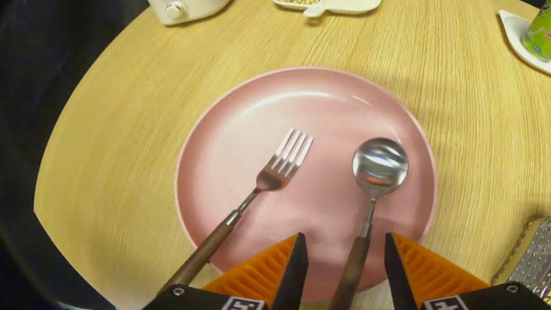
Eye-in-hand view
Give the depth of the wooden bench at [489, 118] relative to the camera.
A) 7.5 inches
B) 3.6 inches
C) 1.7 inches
A) 7.5 inches

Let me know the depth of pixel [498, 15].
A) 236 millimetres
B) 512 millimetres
A) 236 millimetres

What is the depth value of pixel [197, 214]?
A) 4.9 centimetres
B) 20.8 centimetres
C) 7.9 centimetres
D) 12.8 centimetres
B) 20.8 centimetres

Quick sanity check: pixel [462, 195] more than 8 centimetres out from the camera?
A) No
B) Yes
B) Yes

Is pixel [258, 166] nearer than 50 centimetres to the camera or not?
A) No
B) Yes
B) Yes

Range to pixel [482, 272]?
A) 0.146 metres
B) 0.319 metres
A) 0.146 metres

